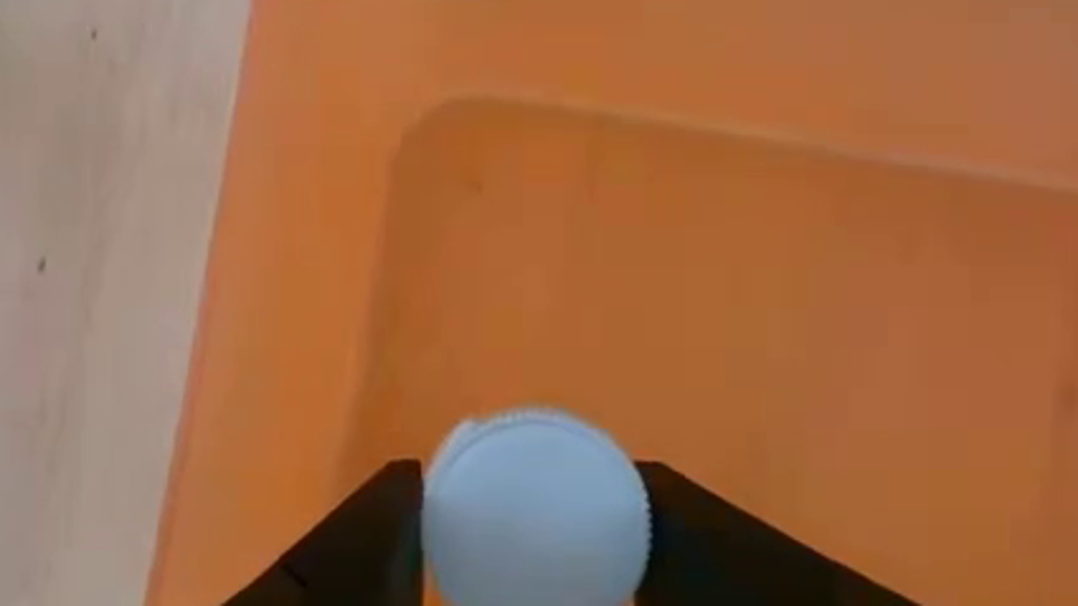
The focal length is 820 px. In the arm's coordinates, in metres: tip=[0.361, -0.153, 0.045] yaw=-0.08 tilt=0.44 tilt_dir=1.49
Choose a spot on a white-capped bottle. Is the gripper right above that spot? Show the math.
White-capped bottle: pixel (536, 526)
Spot straight below the gripper: (524, 509)
Error right in the image ~ 0.000 m
Error up in the image ~ 0.000 m
Image right, in the arm's axes = (cos(yaw), sin(yaw)) = (cos(-0.08), sin(-0.08)) = (0.997, -0.080)
Image up, in the arm's axes = (-sin(yaw), cos(yaw)) = (0.080, 0.997)
Move = error right * image right + error up * image up = 0.000 * (0.997, -0.080) + 0.000 * (0.080, 0.997) = (0.000, 0.000) m
Goal = tip + move = (0.361, -0.153) + (0.000, 0.000) = (0.361, -0.153) m
Length of the move = sqrt(0.000**2 + 0.000**2) = 0.000 m
Lined up (within 0.02 m)? 0.000 < 0.02, so yes
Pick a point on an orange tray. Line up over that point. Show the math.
Orange tray: pixel (315, 204)
Spot straight below the gripper: (524, 509)
Error right in the image ~ -0.037 m
Error up in the image ~ 0.056 m
Image right, in the arm's axes = (cos(yaw), sin(yaw)) = (cos(-0.08), sin(-0.08)) = (0.997, -0.080)
Image up, in the arm's axes = (-sin(yaw), cos(yaw)) = (0.080, 0.997)
Move = error right * image right + error up * image up = -0.037 * (0.997, -0.080) + 0.056 * (0.080, 0.997) = (-0.032, 0.059) m
Goal = tip + move = (0.361, -0.153) + (-0.032, 0.059) = (0.329, -0.094) m
Length of the move = sqrt((-0.032)**2 + 0.059**2) = 0.067 m
Lined up before moving (within 0.02 m)? 0.067 >= 0.02, so no
